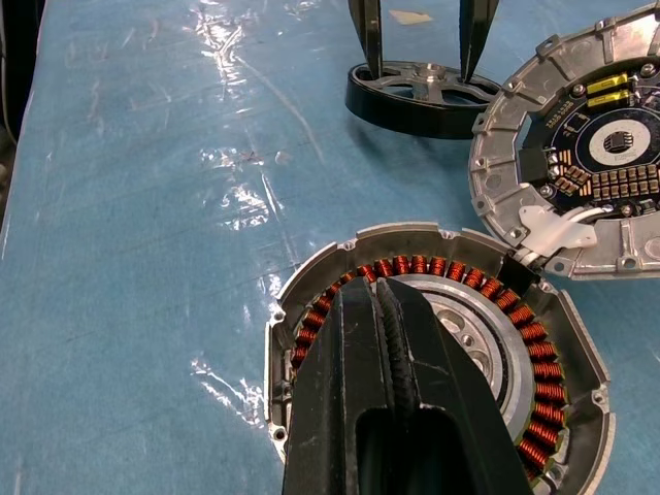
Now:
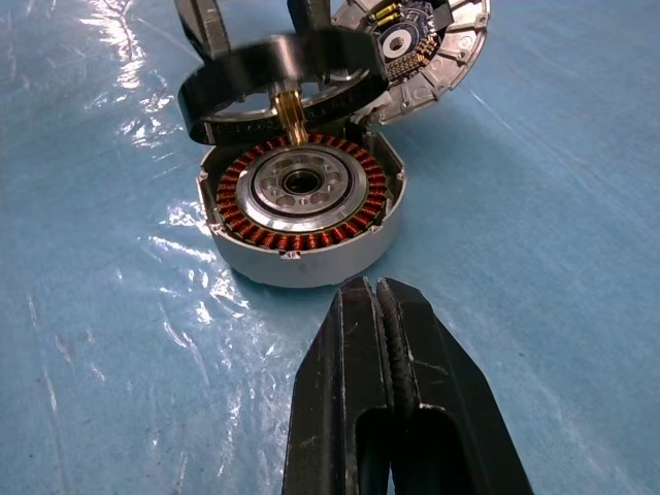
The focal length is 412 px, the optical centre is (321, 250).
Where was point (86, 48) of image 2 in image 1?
[173, 90]
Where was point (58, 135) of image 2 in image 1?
[116, 203]
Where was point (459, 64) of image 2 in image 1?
out of view
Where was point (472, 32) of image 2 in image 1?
out of view
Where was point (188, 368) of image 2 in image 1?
out of view
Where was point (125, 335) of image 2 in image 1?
out of view
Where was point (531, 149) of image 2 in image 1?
out of view
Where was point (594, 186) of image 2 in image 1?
out of view
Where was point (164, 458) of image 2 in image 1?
out of view
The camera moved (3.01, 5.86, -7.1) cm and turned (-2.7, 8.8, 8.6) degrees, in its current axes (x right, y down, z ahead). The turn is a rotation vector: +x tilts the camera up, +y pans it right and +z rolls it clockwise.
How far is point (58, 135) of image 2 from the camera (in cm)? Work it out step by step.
Match in image 1: (116, 203)
Lens distortion: small
Without the rotation = (116, 203) rotated by (2.7, -8.8, -8.6) degrees = (22, 217)
Parallax in y = 217 - 135 = 82 px
Pixels from centre = 217 - 250 = -33 px
Depth = (focal length * move down - pixels from centre * move ahead) / parallax = (412 * 5.86 - (-33) * (-7.1)) / 82 = (2414.32 - 234.3) / 82 = 2180.02 / 82 = 26.6 cm
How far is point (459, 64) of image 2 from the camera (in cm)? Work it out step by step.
Match in image 1: out of view, so can't triangulate
Estimated depth: about 18.5 cm
